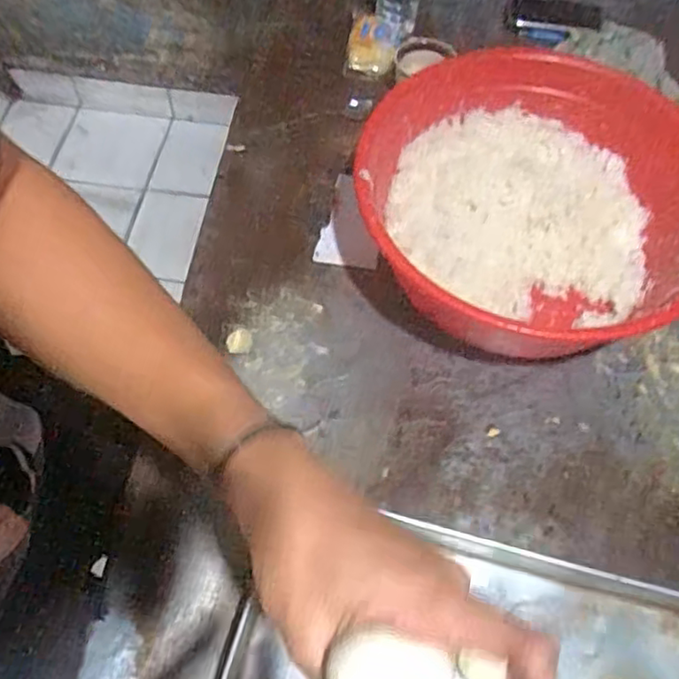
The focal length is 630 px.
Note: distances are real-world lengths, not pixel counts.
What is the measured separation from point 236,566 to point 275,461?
40.9 cm

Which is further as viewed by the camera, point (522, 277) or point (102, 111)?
point (102, 111)

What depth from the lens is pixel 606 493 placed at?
692 mm

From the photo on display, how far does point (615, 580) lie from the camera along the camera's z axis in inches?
23.23

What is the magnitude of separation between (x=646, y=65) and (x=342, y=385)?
78.0cm

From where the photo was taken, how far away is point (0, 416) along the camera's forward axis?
0.439m

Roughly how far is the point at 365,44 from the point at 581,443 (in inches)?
27.60

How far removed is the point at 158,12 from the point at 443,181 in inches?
55.10

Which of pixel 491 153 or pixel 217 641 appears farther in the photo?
pixel 491 153

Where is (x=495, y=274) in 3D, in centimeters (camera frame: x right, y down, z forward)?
(19.5, -8.0, 79.5)

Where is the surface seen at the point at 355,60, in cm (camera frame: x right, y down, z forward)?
(2.6, -44.7, 105.0)

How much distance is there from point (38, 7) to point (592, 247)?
1.849m

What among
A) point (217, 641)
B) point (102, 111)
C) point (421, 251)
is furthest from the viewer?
point (102, 111)

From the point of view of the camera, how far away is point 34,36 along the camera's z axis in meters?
2.020

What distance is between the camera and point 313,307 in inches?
31.78

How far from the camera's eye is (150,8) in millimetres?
1849

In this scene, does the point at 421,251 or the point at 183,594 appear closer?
the point at 183,594

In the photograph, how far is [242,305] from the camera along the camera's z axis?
80.5cm

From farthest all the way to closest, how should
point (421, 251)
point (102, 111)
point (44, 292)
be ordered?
point (102, 111) > point (421, 251) > point (44, 292)

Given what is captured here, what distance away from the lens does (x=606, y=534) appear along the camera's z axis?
2.192 ft

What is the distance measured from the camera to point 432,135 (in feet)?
2.826

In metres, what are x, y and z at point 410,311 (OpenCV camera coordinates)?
(0.090, -0.035, 0.802)

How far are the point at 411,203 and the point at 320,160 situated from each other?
7.30 inches
